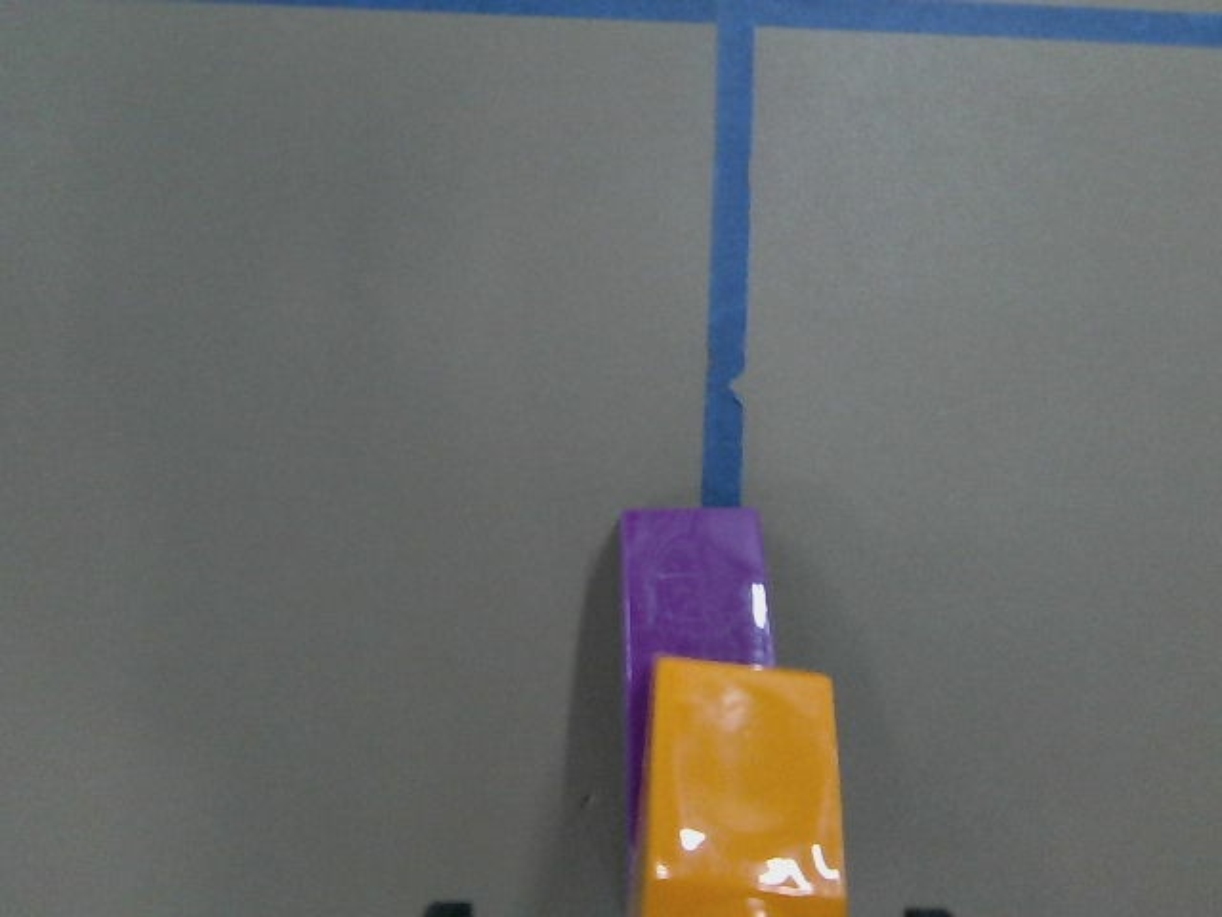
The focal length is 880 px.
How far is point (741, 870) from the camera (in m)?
0.145
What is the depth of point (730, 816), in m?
0.149
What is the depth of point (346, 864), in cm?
20.6
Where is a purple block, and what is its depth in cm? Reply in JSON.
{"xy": [694, 572], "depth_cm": 19.0}
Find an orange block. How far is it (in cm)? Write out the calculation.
Pixel: (739, 801)
Edge pixels: (646, 787), (839, 787)
Apparent span = 839 - 646 = 193 px
Real span ~ 3.4 cm
Depth = focal length * real span / apparent span = 880 * 3.4 / 193 = 15.5 cm
